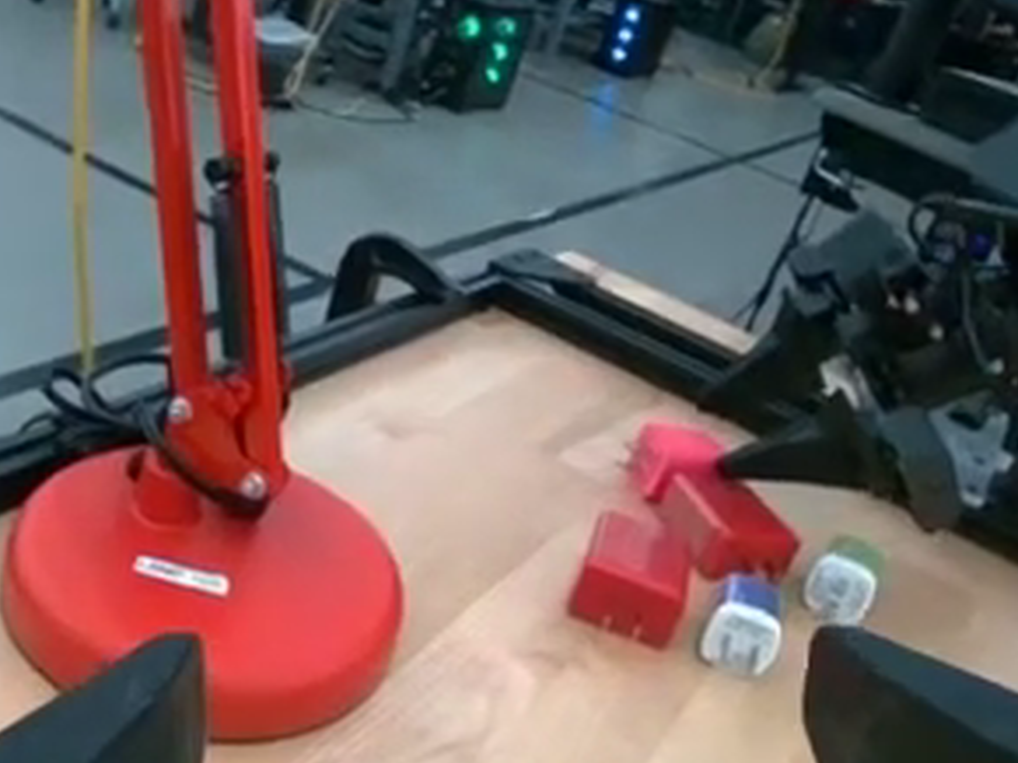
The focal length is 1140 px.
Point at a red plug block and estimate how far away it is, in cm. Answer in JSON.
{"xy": [634, 579], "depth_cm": 47.1}
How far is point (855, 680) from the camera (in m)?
0.10
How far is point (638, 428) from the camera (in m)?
0.66
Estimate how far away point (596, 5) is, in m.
5.92
